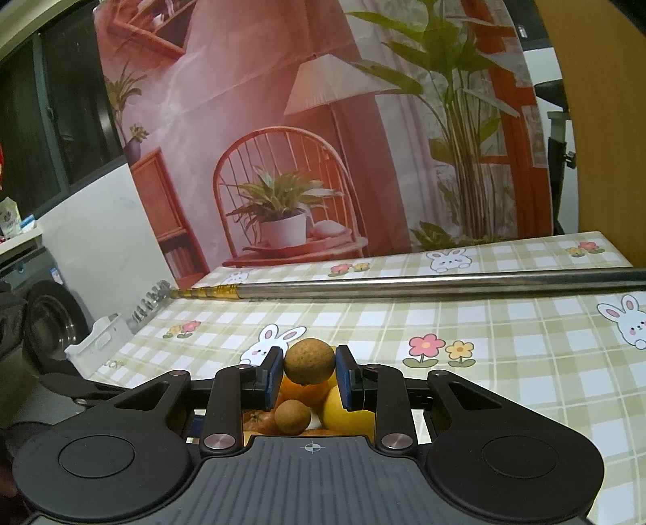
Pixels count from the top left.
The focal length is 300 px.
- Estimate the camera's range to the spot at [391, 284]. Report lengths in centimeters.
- roughly 43.1 centimeters
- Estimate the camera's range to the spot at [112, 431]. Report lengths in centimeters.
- roughly 5.2 centimeters
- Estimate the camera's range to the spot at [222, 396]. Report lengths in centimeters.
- roughly 7.8 centimeters
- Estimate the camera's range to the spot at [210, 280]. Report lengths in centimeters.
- roughly 77.4 centimeters
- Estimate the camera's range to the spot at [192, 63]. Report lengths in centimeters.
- roughly 67.7 centimeters
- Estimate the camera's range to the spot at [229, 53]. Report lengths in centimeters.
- roughly 63.4 centimeters
